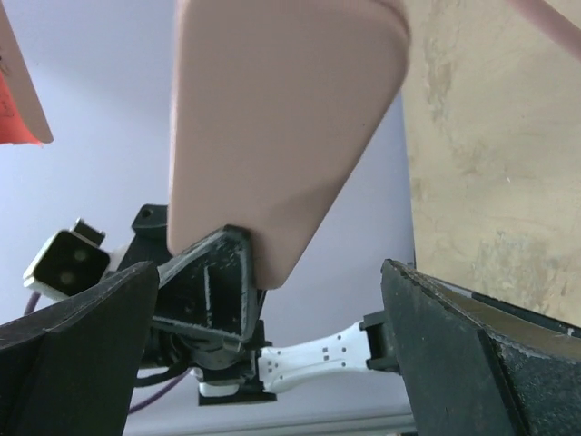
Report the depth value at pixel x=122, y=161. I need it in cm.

approx. 75.5 centimetres

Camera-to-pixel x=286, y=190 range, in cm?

approx. 15.4 centimetres

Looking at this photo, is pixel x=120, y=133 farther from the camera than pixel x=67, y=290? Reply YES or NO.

YES

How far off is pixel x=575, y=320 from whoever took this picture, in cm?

approx. 37.3 centimetres

